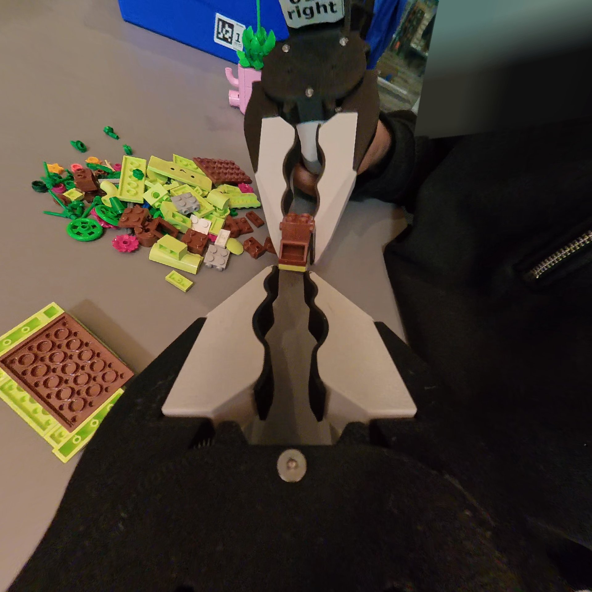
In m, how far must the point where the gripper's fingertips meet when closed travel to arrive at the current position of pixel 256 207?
0.120

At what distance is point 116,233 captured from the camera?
175 millimetres

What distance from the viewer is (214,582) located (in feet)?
0.122

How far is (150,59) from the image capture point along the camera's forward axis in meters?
0.306

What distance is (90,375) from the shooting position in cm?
12.0

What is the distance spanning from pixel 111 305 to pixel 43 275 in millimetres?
41

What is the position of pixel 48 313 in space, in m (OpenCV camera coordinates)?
(-0.123, 0.009, 0.124)

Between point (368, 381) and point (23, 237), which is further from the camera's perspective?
point (23, 237)

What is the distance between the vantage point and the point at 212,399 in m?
0.067

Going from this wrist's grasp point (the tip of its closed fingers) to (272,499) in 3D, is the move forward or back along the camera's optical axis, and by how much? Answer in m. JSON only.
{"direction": "back", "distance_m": 0.107}

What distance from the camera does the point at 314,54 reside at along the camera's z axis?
0.170 m

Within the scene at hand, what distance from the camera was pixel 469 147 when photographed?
0.232m

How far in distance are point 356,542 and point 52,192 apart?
0.228 meters

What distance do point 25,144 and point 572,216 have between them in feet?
1.255

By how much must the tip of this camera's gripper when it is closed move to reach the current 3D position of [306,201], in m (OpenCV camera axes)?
(0.012, -0.091, 0.125)

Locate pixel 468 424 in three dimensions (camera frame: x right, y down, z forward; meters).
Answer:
(0.043, 0.032, 0.062)

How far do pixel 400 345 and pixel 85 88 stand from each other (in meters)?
0.356

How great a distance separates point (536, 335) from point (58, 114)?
0.398 m

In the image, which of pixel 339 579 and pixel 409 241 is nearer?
pixel 339 579

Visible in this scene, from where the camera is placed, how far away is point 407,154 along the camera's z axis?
288 millimetres

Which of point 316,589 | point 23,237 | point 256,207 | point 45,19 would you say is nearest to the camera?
point 316,589

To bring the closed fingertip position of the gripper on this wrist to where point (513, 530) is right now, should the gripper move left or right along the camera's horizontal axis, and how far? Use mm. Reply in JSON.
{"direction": "right", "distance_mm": 40}

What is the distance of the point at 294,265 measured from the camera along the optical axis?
0.475 feet

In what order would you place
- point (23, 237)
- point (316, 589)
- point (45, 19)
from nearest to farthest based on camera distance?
point (316, 589)
point (23, 237)
point (45, 19)

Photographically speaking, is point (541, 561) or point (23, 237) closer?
point (541, 561)

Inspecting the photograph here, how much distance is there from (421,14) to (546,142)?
5.442m

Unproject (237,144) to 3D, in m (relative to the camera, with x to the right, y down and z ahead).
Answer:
(-0.067, -0.173, 0.283)
